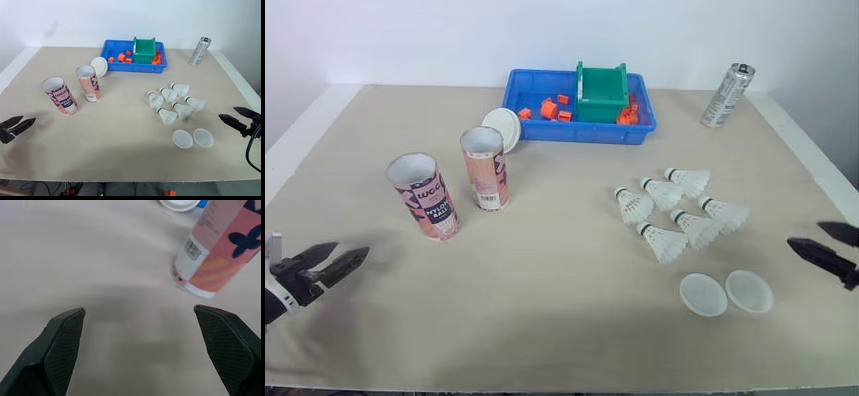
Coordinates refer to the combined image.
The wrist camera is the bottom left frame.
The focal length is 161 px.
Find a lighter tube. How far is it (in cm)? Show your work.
Position in the image: (215, 249)
Opposite edges: (193, 228), (250, 261)
Size in the image = √((250 − 193)² + (261 − 228)²) = 66 px
Physical size ≈ 5.9 cm
Distance from the camera = focal length × physical size / size in the image = 161 × 5.9 / 66 = 14.4 cm
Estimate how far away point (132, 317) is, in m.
0.132
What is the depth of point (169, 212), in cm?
33.4
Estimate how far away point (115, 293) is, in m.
0.146
